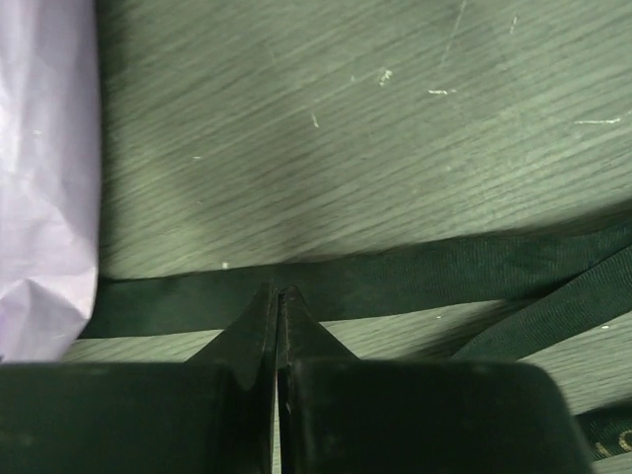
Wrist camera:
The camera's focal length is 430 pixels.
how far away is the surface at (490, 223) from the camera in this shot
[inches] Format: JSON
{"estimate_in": 5.8}
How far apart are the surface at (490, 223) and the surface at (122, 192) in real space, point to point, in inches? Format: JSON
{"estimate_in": 5.1}
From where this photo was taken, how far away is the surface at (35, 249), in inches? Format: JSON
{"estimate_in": 5.3}
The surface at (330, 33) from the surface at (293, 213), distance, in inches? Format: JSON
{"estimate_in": 2.3}
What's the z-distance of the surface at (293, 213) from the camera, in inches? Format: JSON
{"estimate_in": 5.9}
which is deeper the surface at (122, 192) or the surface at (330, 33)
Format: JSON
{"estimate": "surface at (122, 192)"}
